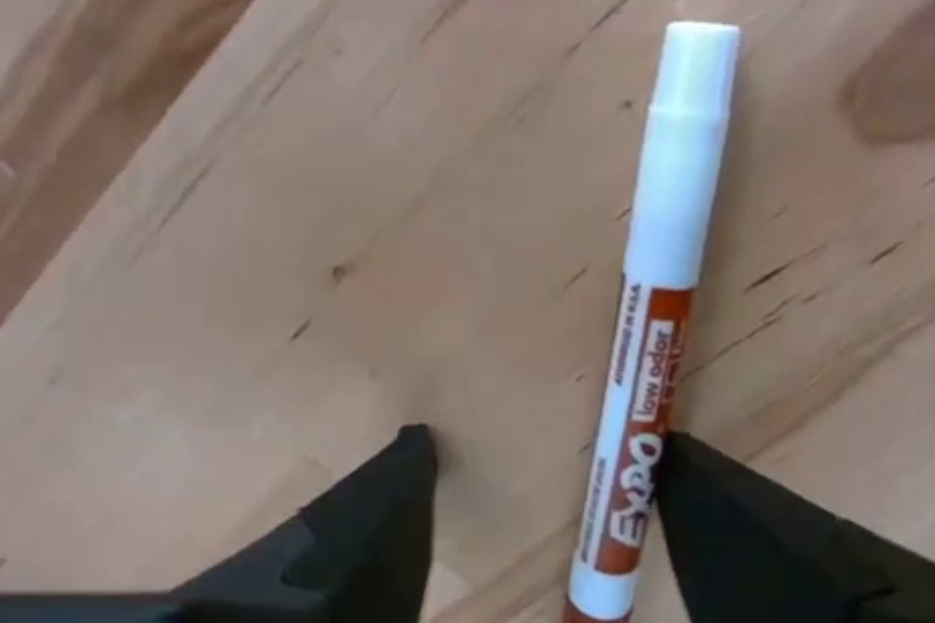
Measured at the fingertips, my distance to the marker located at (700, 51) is 68 millimetres.
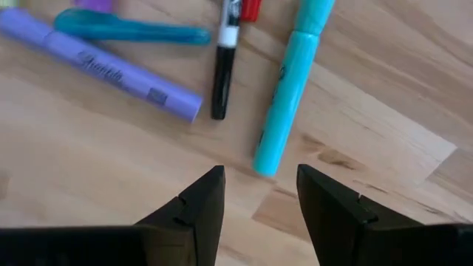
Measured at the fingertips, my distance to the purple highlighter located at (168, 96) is 79 millimetres.
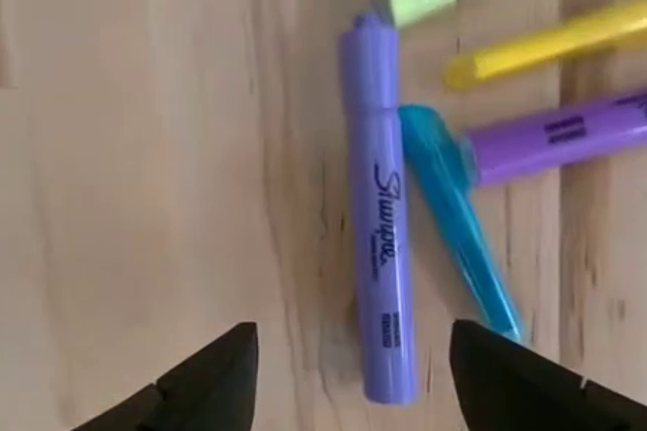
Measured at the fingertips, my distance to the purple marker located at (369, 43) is 88 millimetres.
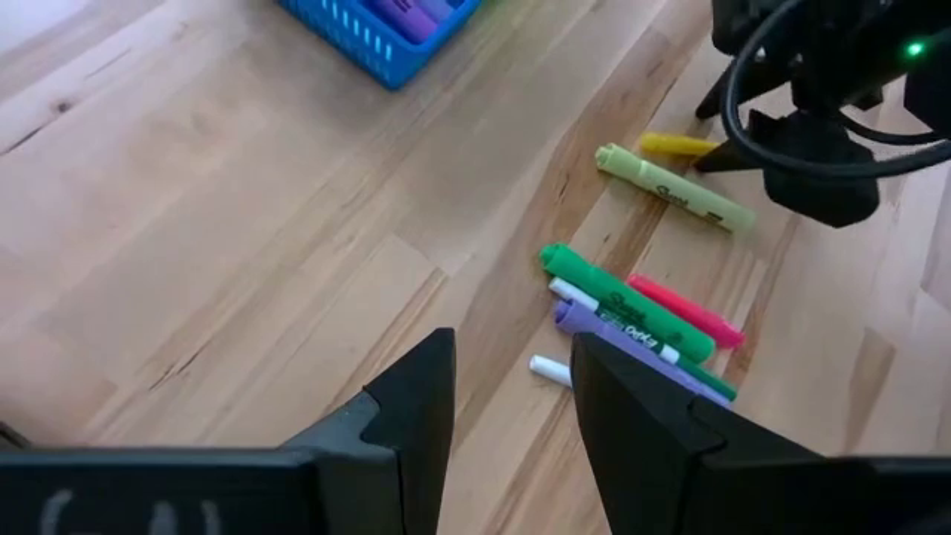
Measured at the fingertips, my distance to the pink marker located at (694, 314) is 236 millimetres.
